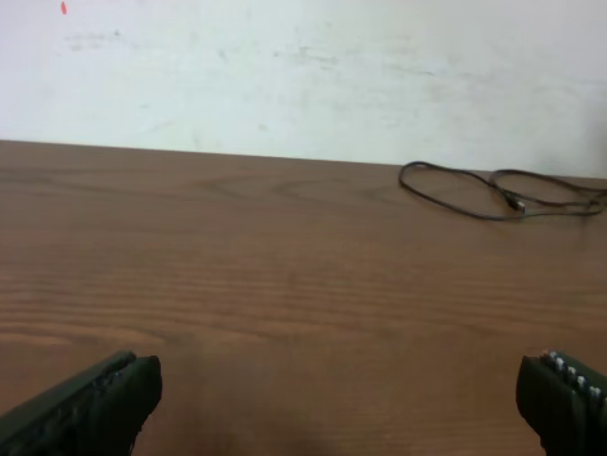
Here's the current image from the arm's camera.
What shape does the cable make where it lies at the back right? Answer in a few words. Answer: Loose, elongated loops
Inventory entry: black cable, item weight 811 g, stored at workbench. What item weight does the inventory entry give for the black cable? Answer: The inventory entry gives an item weight of 811 g.
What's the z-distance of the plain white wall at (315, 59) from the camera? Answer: about 0.557 m
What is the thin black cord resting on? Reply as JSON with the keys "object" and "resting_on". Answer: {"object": "black cord", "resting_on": "brown wooden surface"}
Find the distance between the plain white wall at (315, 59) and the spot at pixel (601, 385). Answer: about 0.550 m
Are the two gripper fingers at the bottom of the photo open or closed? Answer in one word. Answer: Open
